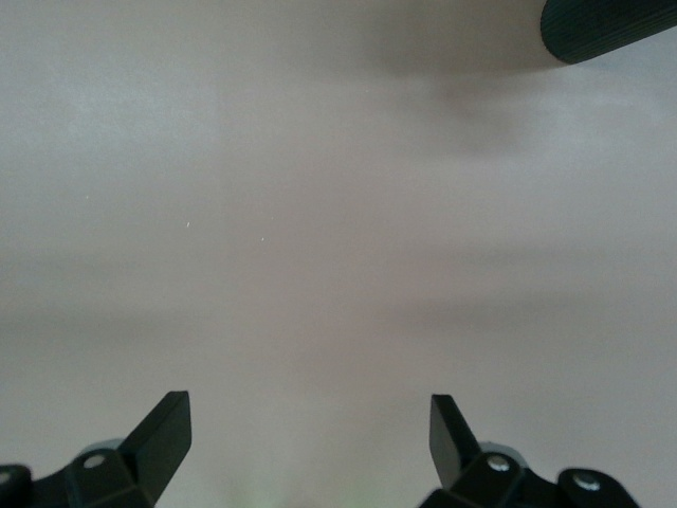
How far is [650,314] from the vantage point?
0.599 m

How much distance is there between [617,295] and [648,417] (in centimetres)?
21.7

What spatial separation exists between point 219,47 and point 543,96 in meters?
0.413

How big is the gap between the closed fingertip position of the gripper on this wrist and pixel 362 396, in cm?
46.7

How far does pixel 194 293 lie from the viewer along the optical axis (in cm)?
55.9

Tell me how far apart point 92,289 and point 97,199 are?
123 mm

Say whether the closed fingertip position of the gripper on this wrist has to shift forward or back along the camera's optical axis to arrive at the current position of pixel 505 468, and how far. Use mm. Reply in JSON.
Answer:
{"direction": "back", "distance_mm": 62}

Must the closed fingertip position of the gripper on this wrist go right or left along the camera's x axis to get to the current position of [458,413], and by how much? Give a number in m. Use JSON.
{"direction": "right", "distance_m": 0.048}

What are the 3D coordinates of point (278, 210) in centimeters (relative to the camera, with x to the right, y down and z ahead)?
(-8.2, -6.0, 54.0)

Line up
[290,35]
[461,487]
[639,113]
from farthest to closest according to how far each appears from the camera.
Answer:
[639,113], [290,35], [461,487]

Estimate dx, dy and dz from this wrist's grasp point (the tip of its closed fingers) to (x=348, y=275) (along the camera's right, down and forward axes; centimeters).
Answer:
(2.1, -3.2, 40.0)

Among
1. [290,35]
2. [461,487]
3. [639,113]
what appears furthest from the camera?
[639,113]

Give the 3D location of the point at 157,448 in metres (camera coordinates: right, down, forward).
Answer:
(-0.055, 0.058, 0.122)

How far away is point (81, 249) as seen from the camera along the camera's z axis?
53.8 centimetres

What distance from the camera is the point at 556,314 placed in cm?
59.1

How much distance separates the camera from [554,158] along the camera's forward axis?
543 millimetres

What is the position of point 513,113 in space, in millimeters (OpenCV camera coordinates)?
(224, -184, 528)

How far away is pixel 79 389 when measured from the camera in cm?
58.1

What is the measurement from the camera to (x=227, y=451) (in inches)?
24.19

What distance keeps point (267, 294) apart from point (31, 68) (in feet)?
1.302

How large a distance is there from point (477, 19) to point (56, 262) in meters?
0.627

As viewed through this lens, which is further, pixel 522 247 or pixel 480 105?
pixel 522 247

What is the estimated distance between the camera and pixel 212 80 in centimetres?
50.2

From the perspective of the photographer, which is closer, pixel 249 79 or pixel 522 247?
pixel 249 79

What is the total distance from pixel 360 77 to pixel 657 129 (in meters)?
0.404

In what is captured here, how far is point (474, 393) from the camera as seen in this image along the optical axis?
0.612 m

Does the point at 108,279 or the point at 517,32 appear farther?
the point at 108,279
